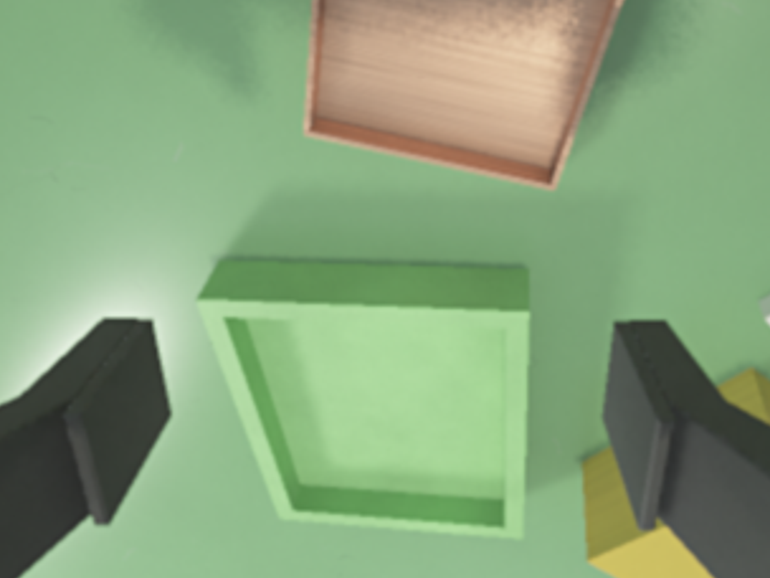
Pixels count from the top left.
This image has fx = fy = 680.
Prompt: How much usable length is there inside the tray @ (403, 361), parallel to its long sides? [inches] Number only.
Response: 4.6

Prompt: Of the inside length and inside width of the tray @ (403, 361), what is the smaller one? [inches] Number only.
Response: 3.6

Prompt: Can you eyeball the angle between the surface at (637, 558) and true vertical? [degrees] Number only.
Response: 90

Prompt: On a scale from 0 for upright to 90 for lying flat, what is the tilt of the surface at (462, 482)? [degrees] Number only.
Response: 89

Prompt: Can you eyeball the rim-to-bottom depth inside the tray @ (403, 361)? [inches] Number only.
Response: 0.5

